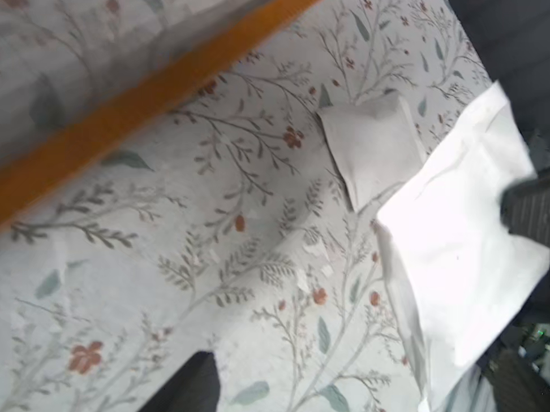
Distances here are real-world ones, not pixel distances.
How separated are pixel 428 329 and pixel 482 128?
7.4cm

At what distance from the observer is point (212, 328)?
25.1cm

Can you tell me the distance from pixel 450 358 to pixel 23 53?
9.81 inches

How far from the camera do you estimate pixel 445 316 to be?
137 mm

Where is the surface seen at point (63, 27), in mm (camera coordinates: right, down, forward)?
(-117, -96, 235)

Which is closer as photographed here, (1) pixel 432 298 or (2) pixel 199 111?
(1) pixel 432 298

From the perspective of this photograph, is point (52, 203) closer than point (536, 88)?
Yes

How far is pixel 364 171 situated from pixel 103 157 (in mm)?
200

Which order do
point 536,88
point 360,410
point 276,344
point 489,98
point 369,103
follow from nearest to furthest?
1. point 489,98
2. point 276,344
3. point 360,410
4. point 369,103
5. point 536,88

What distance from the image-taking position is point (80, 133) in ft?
0.696

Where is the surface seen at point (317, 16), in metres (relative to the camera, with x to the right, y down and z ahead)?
(0.040, -0.168, 0.343)

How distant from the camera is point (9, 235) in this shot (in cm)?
21.2

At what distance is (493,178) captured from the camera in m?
0.136

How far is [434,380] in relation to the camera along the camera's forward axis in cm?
14.2

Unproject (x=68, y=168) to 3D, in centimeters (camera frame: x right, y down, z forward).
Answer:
(-9.5, -1.9, 20.6)

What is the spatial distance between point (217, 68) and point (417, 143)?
232mm

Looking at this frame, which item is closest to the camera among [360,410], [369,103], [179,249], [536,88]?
[179,249]

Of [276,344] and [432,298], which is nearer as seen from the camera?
[432,298]

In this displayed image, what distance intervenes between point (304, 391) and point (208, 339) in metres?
0.077

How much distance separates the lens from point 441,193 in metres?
0.131

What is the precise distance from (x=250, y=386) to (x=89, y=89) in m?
0.190

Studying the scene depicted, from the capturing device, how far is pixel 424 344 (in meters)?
0.137

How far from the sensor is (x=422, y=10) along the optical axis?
44.6cm
